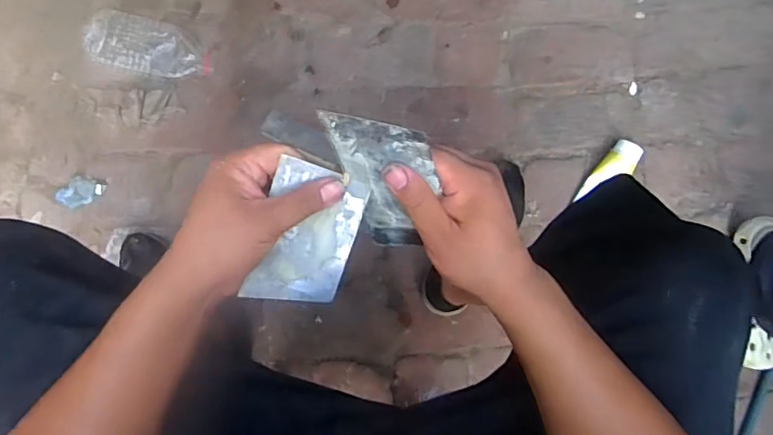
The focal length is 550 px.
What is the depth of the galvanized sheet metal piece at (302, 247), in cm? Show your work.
Edge pixels: (326, 168), (287, 301)
Physical size ~ 11.0 cm
Apparent size = sqrt((326 - 287)**2 + (301 - 168)**2) = 139 px
Distance = focal length * physical size / apparent size = 550 * 11.0 / 139 = 43.5 cm
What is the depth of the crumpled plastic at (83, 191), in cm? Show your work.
Edge pixels: (65, 206), (99, 179)
Physical size ~ 7.3 cm
Apparent size = sqrt((99 - 65)**2 + (206 - 179)**2) = 43 px
Distance = focal length * physical size / apparent size = 550 * 7.3 / 43 = 93.4 cm
